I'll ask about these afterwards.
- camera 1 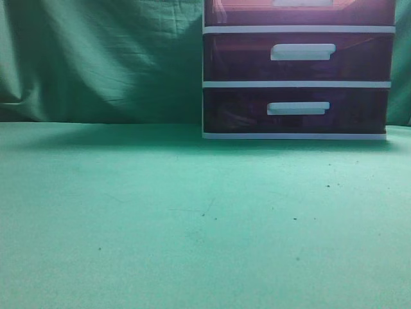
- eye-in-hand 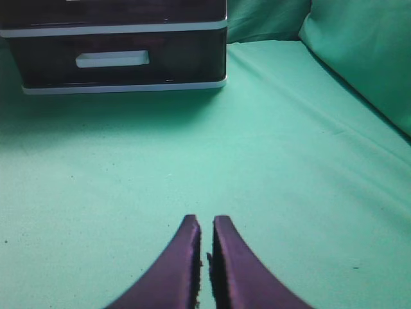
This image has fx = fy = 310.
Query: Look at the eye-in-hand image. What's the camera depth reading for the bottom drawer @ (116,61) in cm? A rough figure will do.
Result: 44 cm, roughly.
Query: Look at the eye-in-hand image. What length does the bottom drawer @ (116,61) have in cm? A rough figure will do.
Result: About 31 cm, I think.
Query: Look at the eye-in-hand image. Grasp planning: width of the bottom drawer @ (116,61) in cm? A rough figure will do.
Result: 8 cm wide.
